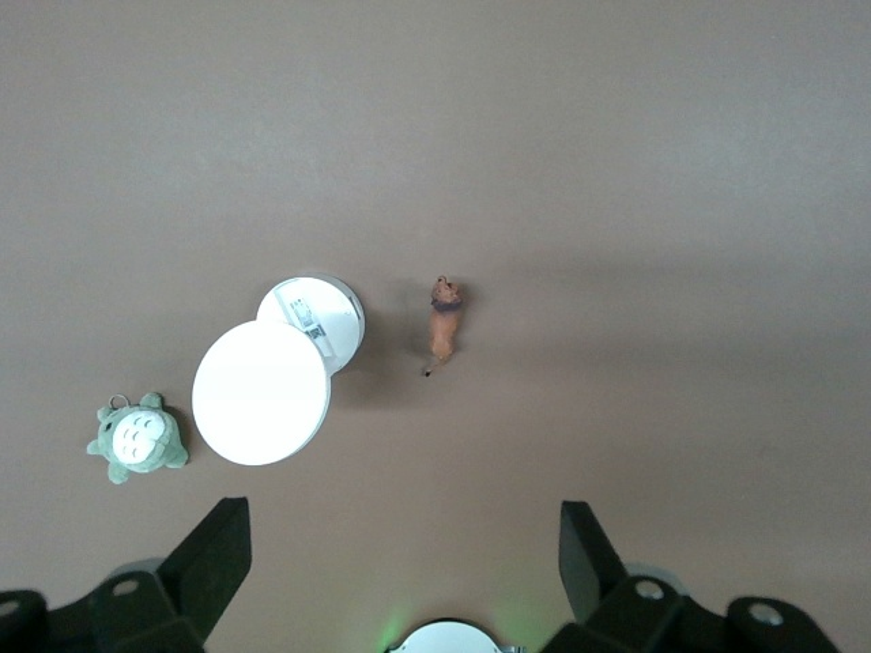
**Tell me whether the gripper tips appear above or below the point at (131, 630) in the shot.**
In the shot, the gripper tips are above the point at (131, 630).

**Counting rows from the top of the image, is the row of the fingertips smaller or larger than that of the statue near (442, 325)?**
The row number is larger for the fingertips.

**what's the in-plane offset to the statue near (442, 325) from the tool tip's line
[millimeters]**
Shift 13 mm to the right and 34 mm up.

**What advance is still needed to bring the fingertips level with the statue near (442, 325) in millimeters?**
403 mm forward.

